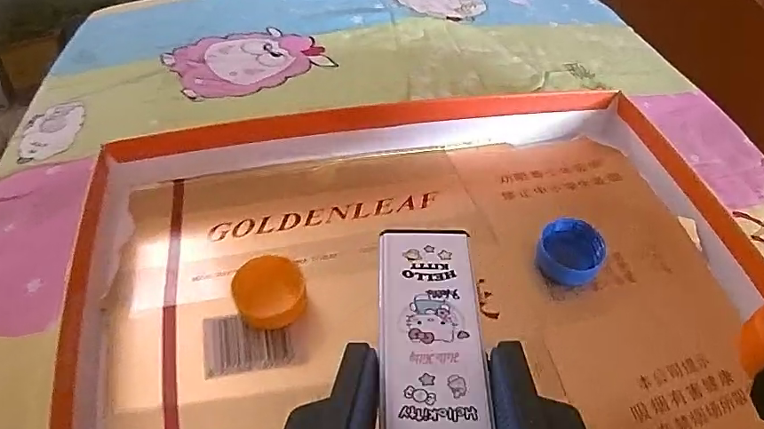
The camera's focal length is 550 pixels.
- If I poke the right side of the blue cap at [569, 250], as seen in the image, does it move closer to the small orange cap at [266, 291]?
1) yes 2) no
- 1
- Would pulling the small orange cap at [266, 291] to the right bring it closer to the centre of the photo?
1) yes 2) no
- 1
